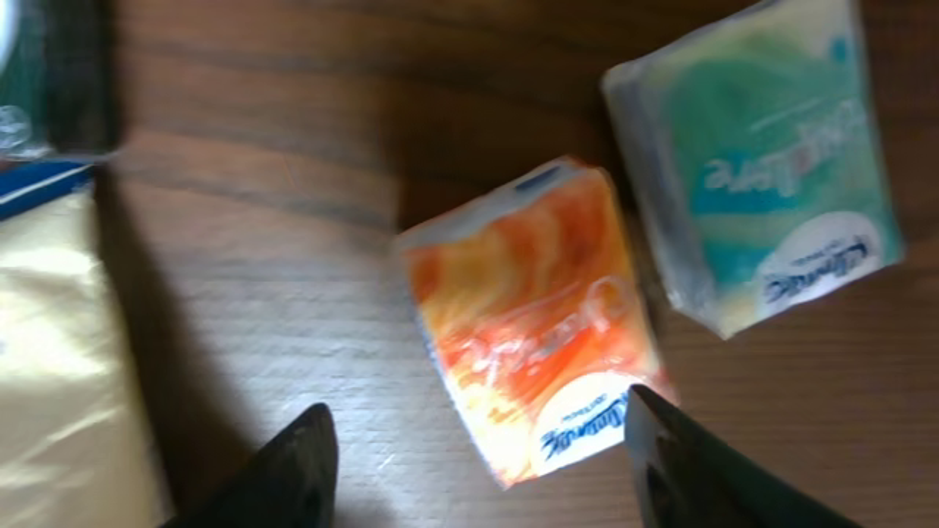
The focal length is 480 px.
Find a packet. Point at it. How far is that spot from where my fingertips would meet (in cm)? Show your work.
Where the fingertips would meet: pixel (464, 436), depth ≈ 9.5 cm
Packet: pixel (520, 266), depth ≈ 10.3 cm
Forward = object depth - fingertip depth = 10.3 - 9.5 = 0.8 cm
Right of the fingertips ≈ 1.2 cm
Down from the fingertips ≈ -3.4 cm
Distance = √(forward² + right² + down²) = √(0.8² + 1.2² + (-3.4)²) = 3.7 cm
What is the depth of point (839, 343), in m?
0.160
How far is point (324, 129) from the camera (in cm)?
12.5
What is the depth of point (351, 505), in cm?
15.2
